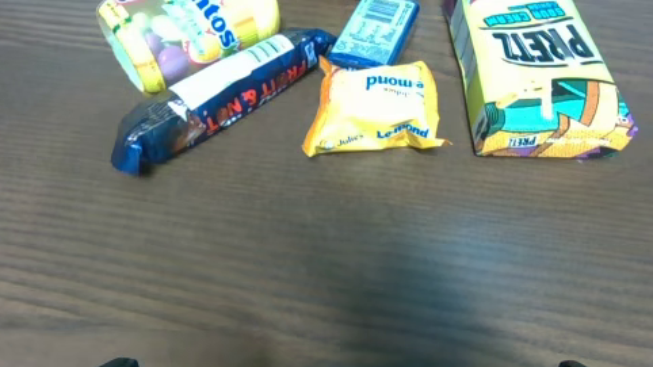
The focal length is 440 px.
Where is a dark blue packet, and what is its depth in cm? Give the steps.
Pixel: (187, 113)
Opposite edges: (111, 155), (331, 35)
Size in the image = √((331 − 111)² + (155 − 35)²) = 251 px
Real size ≈ 14.4 cm
Distance = focal length × real size / size in the image = 440 × 14.4 / 251 = 25.2 cm
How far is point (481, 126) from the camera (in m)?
0.237
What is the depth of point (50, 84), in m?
0.278
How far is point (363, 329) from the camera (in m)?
0.195
